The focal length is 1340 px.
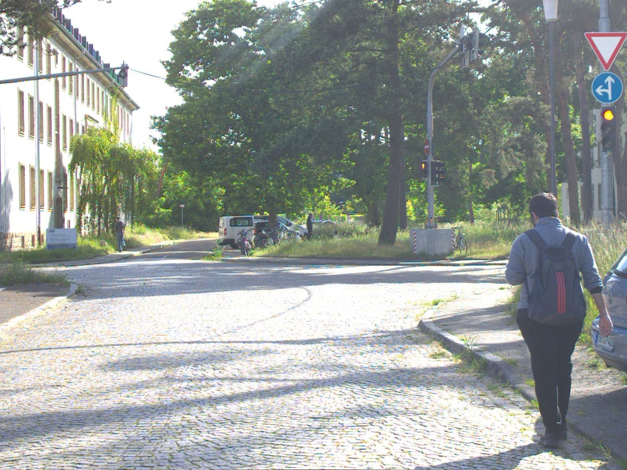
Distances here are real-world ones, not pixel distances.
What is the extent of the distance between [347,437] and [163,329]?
9.54m

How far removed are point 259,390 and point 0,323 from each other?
378 inches

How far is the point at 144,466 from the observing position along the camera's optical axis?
8.21 metres

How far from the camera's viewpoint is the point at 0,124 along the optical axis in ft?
190

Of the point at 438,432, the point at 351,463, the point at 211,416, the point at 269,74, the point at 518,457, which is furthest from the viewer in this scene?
the point at 269,74

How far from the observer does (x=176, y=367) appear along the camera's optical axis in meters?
13.7

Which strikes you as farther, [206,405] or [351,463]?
[206,405]

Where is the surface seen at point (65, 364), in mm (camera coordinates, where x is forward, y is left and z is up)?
(14234, 2628, -1366)

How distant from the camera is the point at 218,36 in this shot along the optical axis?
2625 inches

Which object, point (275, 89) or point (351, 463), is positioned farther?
point (275, 89)

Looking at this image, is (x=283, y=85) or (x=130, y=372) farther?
(x=283, y=85)

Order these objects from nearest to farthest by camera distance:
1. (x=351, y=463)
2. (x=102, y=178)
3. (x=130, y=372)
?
1. (x=351, y=463)
2. (x=130, y=372)
3. (x=102, y=178)

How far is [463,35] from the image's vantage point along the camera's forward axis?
1861 inches

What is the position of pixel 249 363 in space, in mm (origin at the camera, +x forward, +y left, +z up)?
(14079, 670, -1338)

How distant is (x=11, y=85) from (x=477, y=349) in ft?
153

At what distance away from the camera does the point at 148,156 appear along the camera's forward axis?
77.1 m

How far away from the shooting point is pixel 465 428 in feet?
32.1

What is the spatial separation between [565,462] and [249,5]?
6110 cm

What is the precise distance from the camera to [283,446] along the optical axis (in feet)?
29.1

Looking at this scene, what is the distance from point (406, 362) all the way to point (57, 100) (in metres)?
58.7

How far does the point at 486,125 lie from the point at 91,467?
4833 cm

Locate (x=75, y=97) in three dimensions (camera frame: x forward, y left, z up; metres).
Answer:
(77.75, 13.80, 7.91)

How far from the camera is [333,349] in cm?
1575
